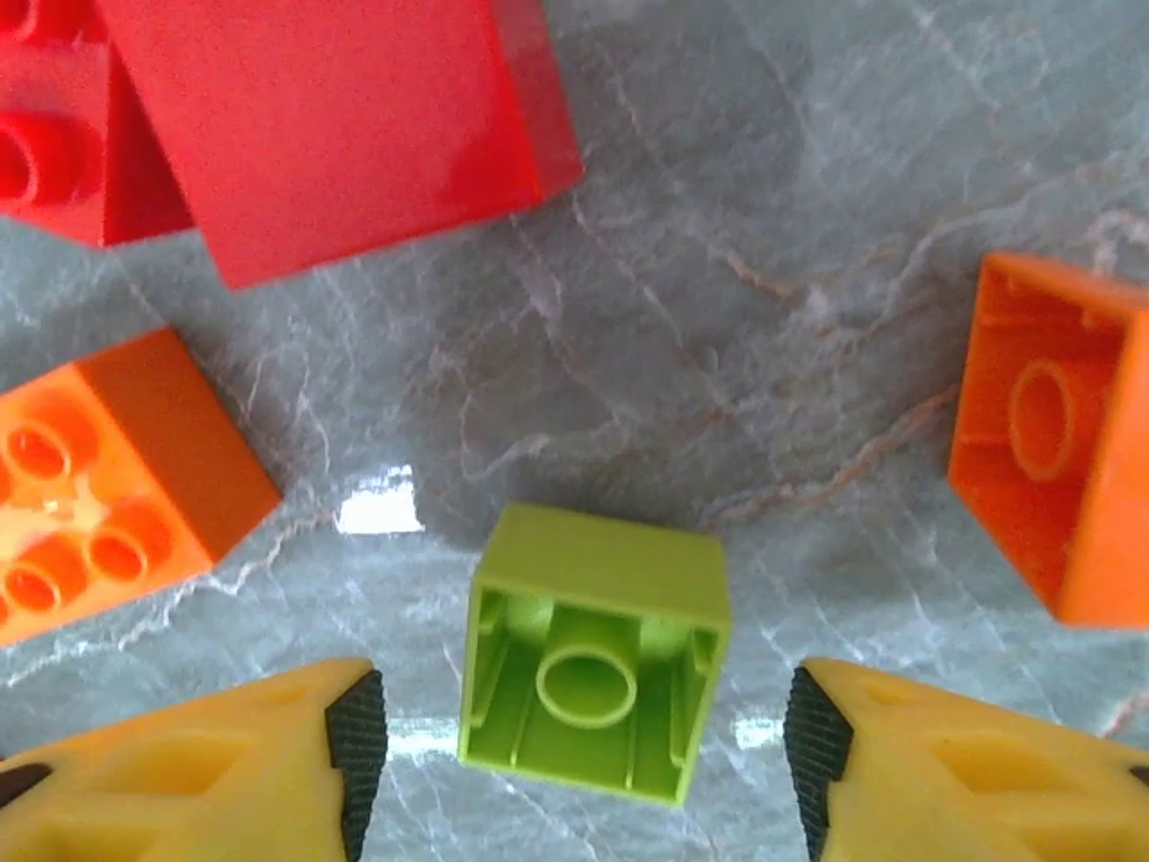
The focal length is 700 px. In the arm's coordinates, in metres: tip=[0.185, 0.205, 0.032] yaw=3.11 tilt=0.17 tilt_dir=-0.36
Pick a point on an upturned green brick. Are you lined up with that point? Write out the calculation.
Upturned green brick: pixel (596, 656)
Spot straight below the gripper: (584, 689)
Offset right in the image ≈ 0.001 m
Offset up in the image ≈ 0.002 m
Image right, in the arm's axes = (cos(yaw), sin(yaw)) = (cos(3.11), sin(3.11)) = (-1.000, 0.032)
Image up, in the arm's axes = (-sin(yaw), cos(yaw)) = (-0.032, -1.000)
Move = offset right · image right + offset up · image up = 0.001 · (-1.000, 0.032) + 0.002 · (-0.032, -1.000) = (-0.001, -0.002) m
Target = tip + move = (0.185, 0.205) + (-0.001, -0.002) = (0.184, 0.203) m
Distance to move = √((-0.001)² + (-0.002)²) = 0.002 m
Lined up (within 0.02 m)? 0.002 < 0.02, so yes
